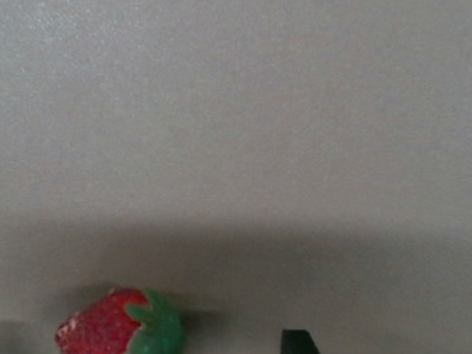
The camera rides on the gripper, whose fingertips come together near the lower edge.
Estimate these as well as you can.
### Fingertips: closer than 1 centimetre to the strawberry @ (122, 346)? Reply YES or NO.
NO

